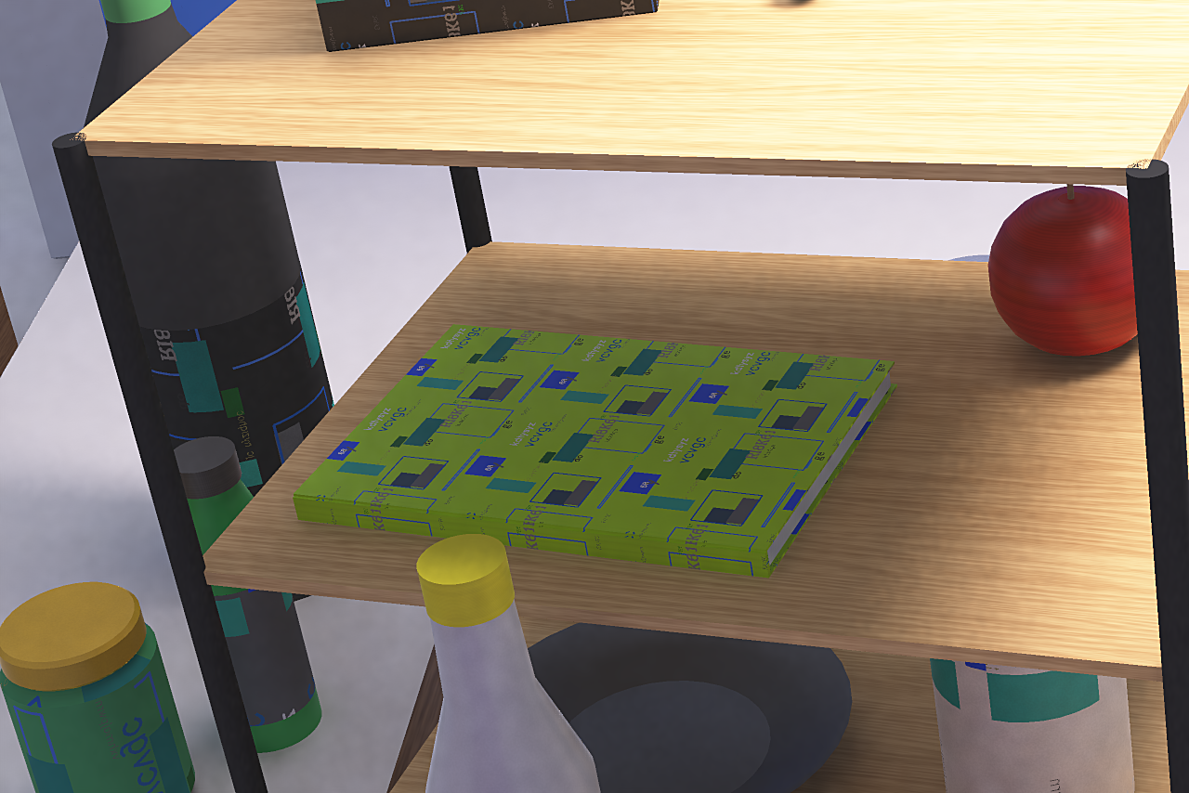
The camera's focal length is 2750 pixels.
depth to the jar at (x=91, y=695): 114.9 centimetres
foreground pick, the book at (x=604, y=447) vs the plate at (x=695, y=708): the book
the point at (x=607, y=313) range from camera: 114.7 centimetres
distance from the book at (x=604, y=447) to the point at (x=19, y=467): 56.6 centimetres
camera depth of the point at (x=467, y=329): 113.0 centimetres
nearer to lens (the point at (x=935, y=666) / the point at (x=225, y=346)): the point at (x=935, y=666)
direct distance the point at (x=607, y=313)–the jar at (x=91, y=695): 26.8 centimetres
